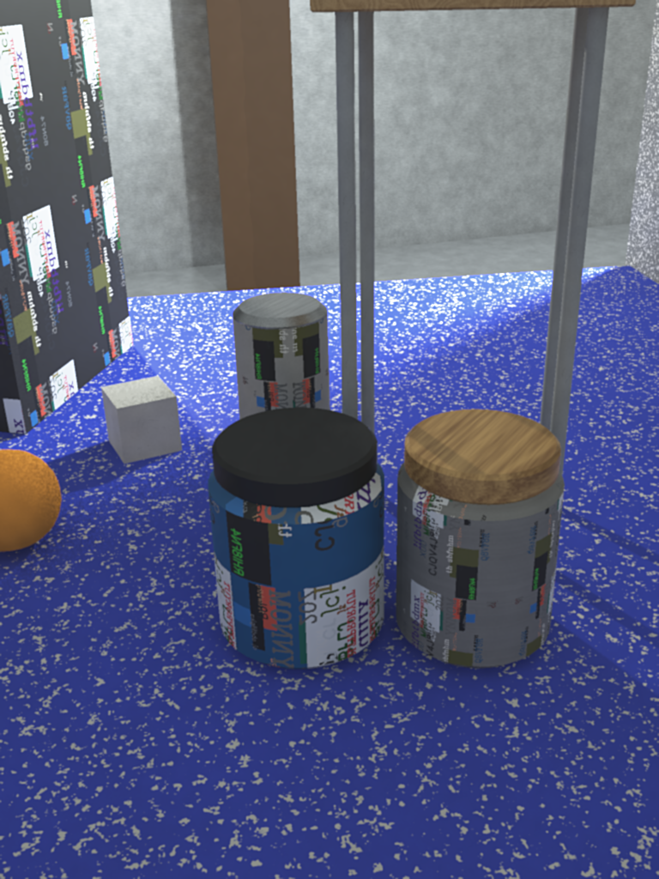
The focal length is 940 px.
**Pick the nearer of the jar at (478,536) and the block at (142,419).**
the jar

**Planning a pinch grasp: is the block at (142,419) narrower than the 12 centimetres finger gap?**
yes

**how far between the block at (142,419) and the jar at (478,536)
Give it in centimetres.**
30.3 centimetres

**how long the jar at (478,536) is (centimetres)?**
12.2 centimetres

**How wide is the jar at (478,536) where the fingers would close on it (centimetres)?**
7.4 centimetres

